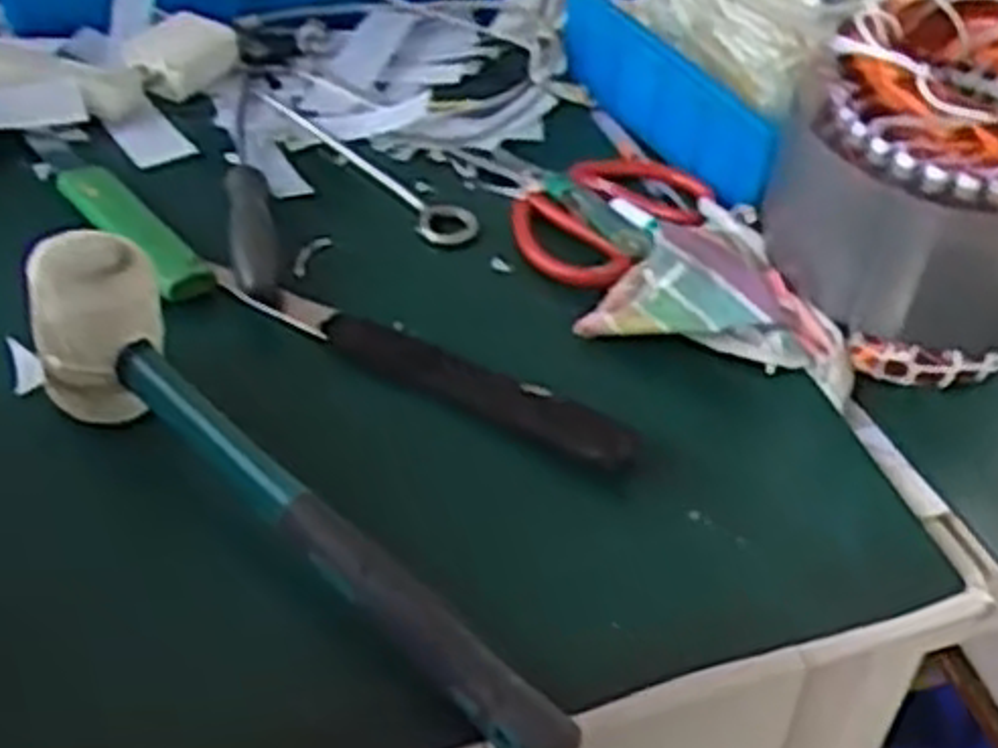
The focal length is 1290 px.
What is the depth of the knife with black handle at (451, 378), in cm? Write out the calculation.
Edges: (214, 278), (638, 459)
Physical size ~ 20.9 cm
Apparent size = sqrt((638 - 214)**2 + (459 - 278)**2) = 461 px
Distance from the camera = focal length * physical size / apparent size = 1290 * 20.9 / 461 = 58.5 cm
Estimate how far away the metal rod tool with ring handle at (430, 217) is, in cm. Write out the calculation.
Edges: (253, 91), (480, 230)
Physical size ~ 14.3 cm
Apparent size = sqrt((480 - 253)**2 + (230 - 91)**2) = 266 px
Distance from the camera = focal length * physical size / apparent size = 1290 * 14.3 / 266 = 69.3 cm
